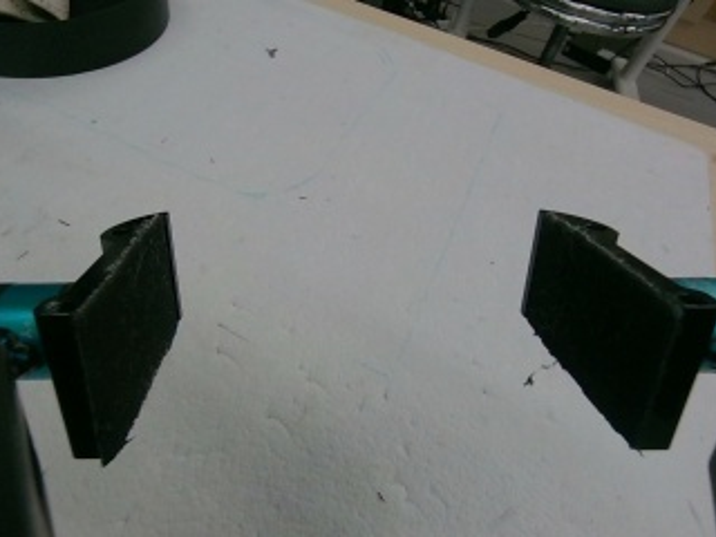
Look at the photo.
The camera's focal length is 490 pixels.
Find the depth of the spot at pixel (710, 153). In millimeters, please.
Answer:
342 mm
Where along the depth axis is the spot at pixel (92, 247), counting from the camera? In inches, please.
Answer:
7.6 in
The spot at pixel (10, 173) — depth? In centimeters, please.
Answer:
20.8 cm
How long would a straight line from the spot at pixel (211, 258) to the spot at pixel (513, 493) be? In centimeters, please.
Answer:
14.4 cm
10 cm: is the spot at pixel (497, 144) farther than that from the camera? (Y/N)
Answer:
Y
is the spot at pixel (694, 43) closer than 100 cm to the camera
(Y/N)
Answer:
N
